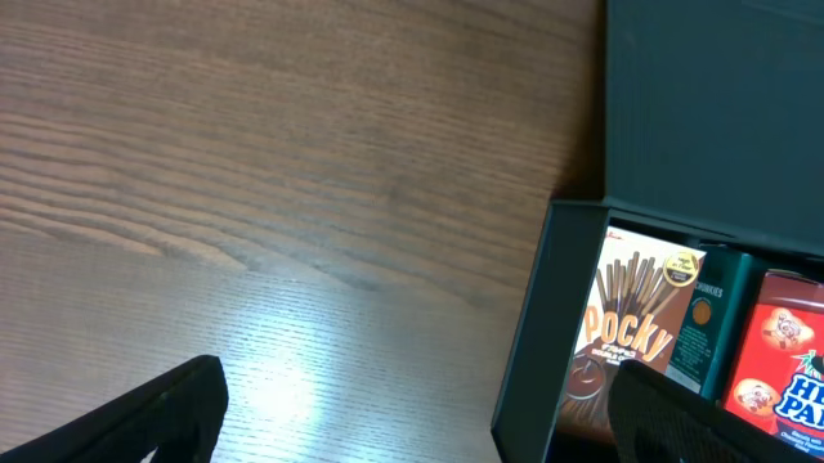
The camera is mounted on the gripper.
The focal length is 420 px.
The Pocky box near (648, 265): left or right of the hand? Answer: Right, that's it.
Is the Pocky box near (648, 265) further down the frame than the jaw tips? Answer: No.
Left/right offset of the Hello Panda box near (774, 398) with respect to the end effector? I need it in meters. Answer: Something like 0.203 meters to the right.
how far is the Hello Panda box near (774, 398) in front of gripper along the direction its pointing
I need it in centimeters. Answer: Roughly 9.8 centimeters ahead of the tips.
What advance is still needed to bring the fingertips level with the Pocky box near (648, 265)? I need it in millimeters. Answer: Something like 171 millimeters.
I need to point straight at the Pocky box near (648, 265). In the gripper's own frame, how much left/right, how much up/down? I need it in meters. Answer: It's 0.158 meters to the right and 0.072 meters down.
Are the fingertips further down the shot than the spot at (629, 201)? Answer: Yes.
